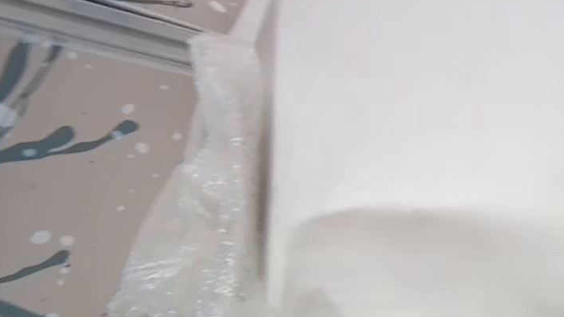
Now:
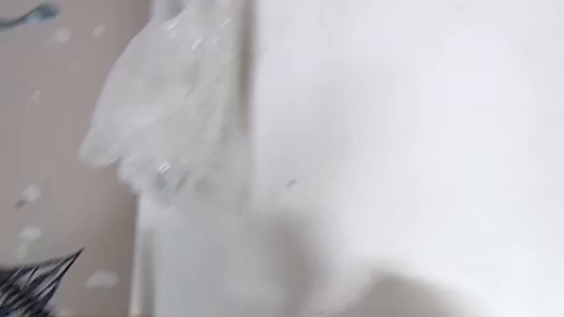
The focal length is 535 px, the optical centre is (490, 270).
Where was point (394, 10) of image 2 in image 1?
[365, 193]
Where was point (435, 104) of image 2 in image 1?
out of view
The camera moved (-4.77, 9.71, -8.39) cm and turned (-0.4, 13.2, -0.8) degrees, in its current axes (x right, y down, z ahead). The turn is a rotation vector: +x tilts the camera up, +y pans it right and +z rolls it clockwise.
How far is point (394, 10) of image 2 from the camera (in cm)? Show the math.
In image 1: (365, 193)
Lens distortion: small, but non-square pixels can throw off triangulation
Depth ≈ 28.4 cm
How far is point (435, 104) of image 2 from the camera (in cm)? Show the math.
In image 1: out of view, so can't triangulate
Depth ≈ 25.7 cm
